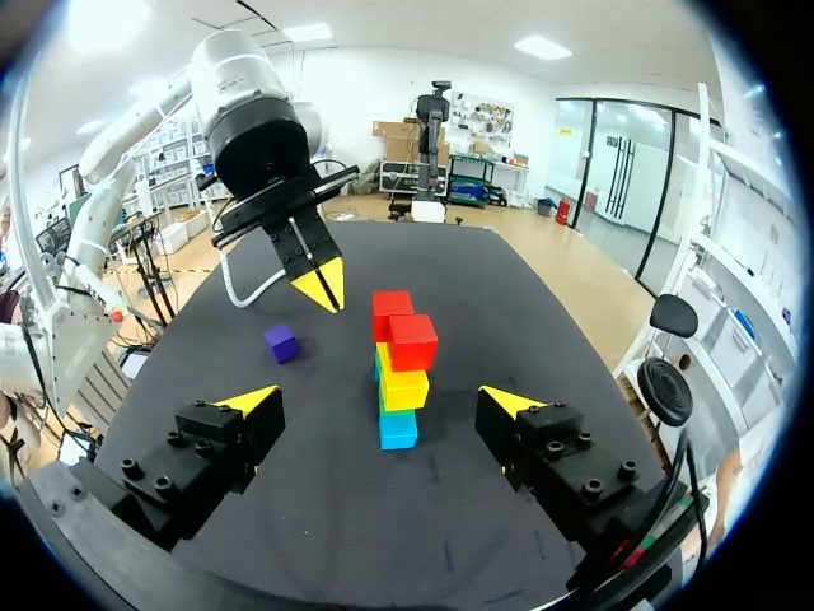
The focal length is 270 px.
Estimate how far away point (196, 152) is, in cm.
302.2
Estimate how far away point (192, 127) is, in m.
2.763
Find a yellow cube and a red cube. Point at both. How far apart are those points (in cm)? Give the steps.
Yellow cube: at (405, 388), depth ~ 18.2 cm
Red cube: at (413, 340), depth ~ 17.9 cm
Gap in the image plane ~ 3.6 cm
Depth gap = 18.2 - 17.9 = 0.3 cm
Distance = sqrt(gap in the image plane**2 + depth gap**2) = sqrt(3.6**2 + 0.3**2) = 3.6 cm
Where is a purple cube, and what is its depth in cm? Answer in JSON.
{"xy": [281, 340], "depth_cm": 28.9}
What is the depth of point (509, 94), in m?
3.184
